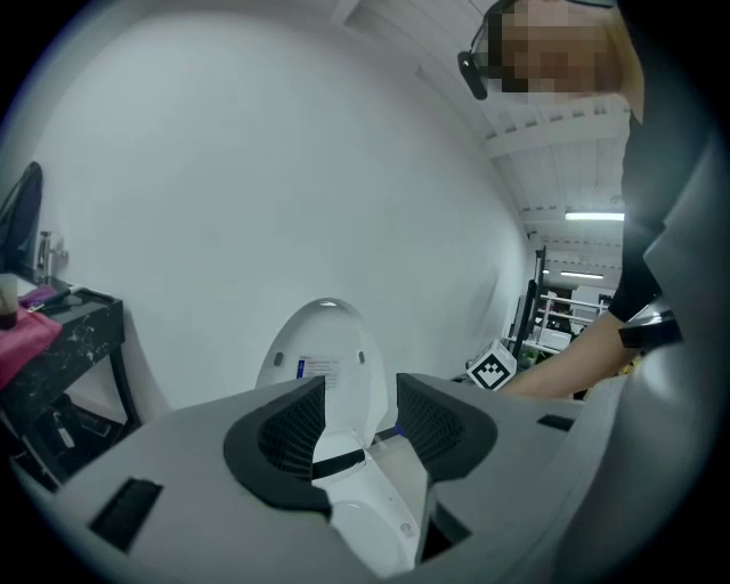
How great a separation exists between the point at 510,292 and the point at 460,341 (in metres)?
0.829

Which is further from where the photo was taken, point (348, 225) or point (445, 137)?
point (445, 137)

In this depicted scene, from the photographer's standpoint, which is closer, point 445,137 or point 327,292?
point 327,292

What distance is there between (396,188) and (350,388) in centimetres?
73.8

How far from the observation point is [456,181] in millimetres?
756

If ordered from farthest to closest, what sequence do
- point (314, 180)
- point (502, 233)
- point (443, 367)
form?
point (502, 233), point (443, 367), point (314, 180)

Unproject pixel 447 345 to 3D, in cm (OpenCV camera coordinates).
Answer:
(40.7, 27.3, 79.2)

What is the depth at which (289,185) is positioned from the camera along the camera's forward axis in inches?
15.93

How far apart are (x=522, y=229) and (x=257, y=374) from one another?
2.363 meters

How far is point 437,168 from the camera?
68.1 cm

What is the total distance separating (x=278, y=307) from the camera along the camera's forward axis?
419 millimetres

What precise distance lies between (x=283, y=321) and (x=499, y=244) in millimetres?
1393

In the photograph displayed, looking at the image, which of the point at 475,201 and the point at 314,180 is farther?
the point at 475,201

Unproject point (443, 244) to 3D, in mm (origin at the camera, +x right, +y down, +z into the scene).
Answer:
(341, -204, 714)

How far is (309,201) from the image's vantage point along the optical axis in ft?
1.434

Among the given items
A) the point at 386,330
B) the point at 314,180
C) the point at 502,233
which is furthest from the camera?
the point at 502,233

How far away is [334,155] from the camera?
1.500ft

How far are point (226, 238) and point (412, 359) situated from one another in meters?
0.755

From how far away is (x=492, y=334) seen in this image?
104.7cm

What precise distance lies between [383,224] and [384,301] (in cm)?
26.5

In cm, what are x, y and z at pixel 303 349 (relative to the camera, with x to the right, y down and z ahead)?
(-17.9, 17.1, 46.5)

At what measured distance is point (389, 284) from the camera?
590 millimetres

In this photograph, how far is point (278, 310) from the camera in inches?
16.53
